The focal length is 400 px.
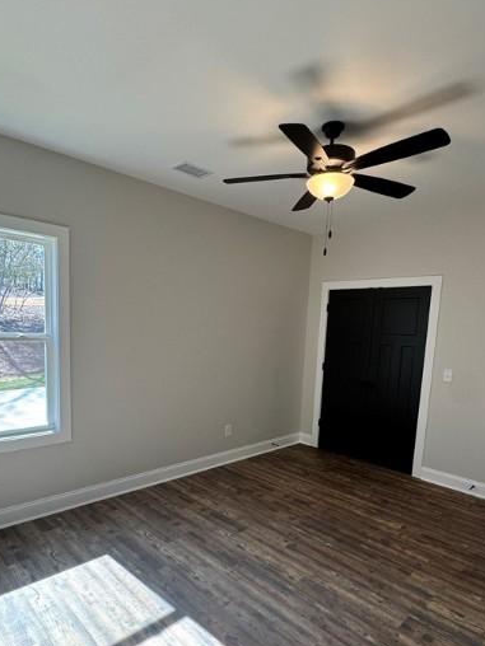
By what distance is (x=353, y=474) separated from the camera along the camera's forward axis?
421 centimetres

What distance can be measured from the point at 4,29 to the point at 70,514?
118 inches

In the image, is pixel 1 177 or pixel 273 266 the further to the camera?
pixel 273 266

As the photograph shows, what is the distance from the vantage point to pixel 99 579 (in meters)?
2.20

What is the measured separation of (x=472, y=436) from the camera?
390 cm

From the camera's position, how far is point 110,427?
3.37 m

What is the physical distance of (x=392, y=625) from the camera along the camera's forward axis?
6.49ft

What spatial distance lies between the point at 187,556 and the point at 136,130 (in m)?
2.81

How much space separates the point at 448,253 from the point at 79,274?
138 inches

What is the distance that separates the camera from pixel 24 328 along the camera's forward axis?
294 cm

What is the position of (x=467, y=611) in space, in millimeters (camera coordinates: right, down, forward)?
(1300, 1670, 2141)

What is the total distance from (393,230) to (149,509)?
3.80 metres

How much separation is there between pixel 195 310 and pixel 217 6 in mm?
2562

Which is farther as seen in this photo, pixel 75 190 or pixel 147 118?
pixel 75 190

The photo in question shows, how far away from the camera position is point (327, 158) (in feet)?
7.84

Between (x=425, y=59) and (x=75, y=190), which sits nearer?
(x=425, y=59)

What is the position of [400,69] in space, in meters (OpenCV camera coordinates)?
(0.72, -1.13, 2.05)

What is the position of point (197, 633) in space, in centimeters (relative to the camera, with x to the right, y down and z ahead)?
(-23, 159, 182)

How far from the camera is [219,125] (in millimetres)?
2613

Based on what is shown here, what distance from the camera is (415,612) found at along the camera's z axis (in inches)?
82.5

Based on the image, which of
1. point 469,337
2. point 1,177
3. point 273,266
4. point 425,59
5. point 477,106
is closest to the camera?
point 425,59

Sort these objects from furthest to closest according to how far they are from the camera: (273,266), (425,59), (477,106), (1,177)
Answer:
(273,266) > (1,177) > (477,106) > (425,59)

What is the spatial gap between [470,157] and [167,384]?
9.70ft
